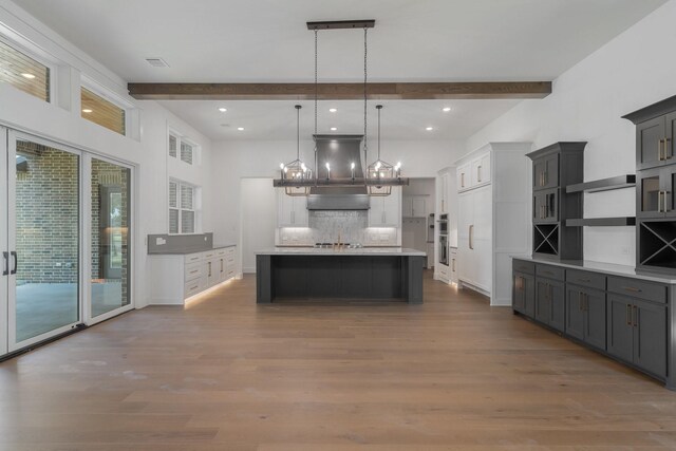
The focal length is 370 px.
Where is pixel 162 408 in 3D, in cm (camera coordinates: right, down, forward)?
(-127, 132, 265)

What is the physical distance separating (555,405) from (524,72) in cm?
447

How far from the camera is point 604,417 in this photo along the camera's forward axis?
253 cm

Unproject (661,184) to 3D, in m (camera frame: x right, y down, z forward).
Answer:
(2.91, -0.37, 3.31)

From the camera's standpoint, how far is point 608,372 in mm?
3326

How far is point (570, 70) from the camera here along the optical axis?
16.8 ft

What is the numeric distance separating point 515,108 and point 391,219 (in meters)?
3.76

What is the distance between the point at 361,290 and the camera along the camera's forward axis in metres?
6.49

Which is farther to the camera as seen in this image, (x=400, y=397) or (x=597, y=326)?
(x=597, y=326)

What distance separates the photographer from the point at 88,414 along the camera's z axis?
8.47ft

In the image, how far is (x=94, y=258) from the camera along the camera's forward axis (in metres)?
4.99

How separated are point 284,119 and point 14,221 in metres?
4.77

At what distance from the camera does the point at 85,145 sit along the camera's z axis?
4613 mm

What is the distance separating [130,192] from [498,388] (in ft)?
18.7

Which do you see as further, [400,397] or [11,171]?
[11,171]

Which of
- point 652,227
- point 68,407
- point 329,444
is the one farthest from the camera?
point 652,227

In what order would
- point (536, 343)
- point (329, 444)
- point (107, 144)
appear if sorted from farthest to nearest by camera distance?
point (107, 144) → point (536, 343) → point (329, 444)

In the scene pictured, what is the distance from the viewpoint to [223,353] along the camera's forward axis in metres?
3.81

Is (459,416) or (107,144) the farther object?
(107,144)

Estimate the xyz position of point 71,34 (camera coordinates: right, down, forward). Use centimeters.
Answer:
(-304, -218, 421)

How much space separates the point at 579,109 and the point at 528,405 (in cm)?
409

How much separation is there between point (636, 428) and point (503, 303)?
381 centimetres

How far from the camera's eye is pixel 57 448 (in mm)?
2195
